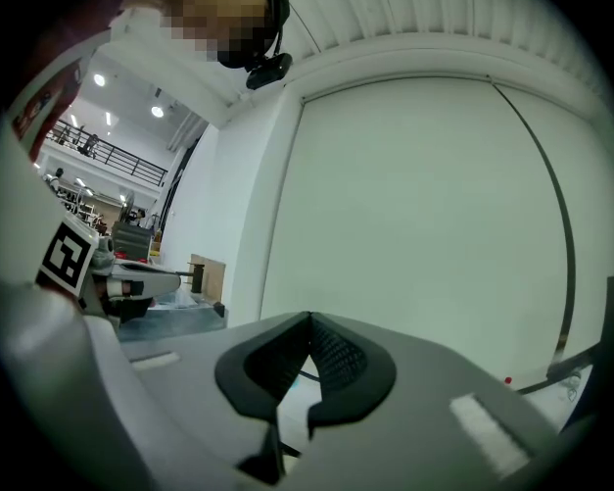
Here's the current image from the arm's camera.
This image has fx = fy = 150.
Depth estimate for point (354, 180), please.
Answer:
Estimated at 69.6 cm.
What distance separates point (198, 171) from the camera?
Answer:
The depth is 151.0 cm.
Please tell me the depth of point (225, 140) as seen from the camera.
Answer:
It's roughly 126.8 cm from the lens.
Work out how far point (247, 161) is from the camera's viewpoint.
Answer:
88.4 cm from the camera.
